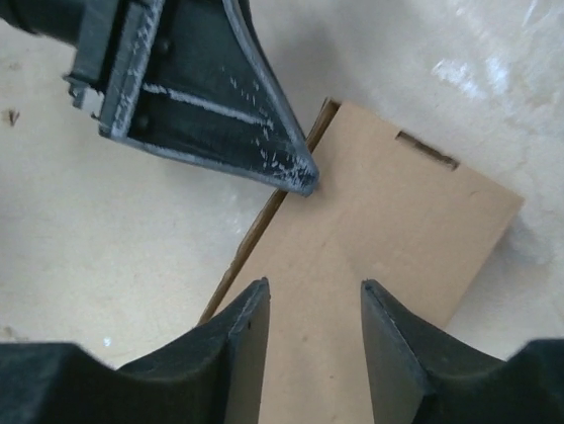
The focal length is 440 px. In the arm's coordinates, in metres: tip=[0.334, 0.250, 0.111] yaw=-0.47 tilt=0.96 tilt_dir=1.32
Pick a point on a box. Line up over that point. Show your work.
Box: pixel (403, 218)
Spot straight below the gripper: (349, 269)
Gap right in the image ≈ 0.024 m
Gap up in the image ≈ 0.023 m
Image right, in the arm's axes = (cos(yaw), sin(yaw)) = (cos(-0.47), sin(-0.47)) = (0.892, -0.453)
Image up, in the arm's axes = (-sin(yaw), cos(yaw)) = (0.453, 0.892)
Move = gap right · image right + gap up · image up = 0.024 · (0.892, -0.453) + 0.023 · (0.453, 0.892) = (0.032, 0.010) m
Goal = tip + move = (0.334, 0.250) + (0.032, 0.010) = (0.366, 0.260) m
Length of the move = √(0.032² + 0.010²) = 0.034 m
Lined up before moving (within 0.02 m)? 0.034 ≥ 0.02, so no
